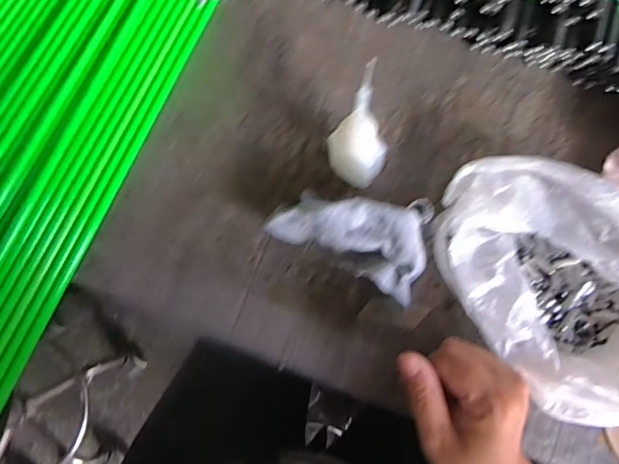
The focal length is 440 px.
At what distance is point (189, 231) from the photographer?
1.112 feet

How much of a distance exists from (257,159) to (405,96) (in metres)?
0.12

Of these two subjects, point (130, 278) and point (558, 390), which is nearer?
point (558, 390)

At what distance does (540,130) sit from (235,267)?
0.26 m

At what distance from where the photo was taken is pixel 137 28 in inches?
14.27

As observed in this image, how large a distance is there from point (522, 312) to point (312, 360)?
149mm

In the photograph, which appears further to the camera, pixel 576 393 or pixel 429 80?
pixel 429 80

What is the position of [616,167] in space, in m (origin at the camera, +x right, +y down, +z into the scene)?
(0.230, -0.048, 0.309)

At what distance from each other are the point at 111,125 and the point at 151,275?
0.393 feet

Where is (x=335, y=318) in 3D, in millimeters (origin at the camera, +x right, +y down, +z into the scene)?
(20, 64, 321)

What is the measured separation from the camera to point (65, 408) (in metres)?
1.18

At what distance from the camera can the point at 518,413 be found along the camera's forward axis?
0.783ft

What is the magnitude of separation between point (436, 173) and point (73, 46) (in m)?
0.30

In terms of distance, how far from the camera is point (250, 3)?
1.187 ft

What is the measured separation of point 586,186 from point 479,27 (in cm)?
14.4

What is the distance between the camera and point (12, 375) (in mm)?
335

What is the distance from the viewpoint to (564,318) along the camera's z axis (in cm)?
28.5

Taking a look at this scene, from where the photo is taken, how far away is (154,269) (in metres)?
0.34

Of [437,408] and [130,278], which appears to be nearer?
[437,408]

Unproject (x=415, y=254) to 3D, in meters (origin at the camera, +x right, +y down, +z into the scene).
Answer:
(0.072, 0.015, 0.286)

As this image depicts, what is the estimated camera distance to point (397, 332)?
31.6 cm

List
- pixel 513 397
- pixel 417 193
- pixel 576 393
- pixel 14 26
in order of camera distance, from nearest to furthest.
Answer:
pixel 513 397
pixel 576 393
pixel 417 193
pixel 14 26

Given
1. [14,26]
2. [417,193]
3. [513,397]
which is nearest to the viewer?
[513,397]
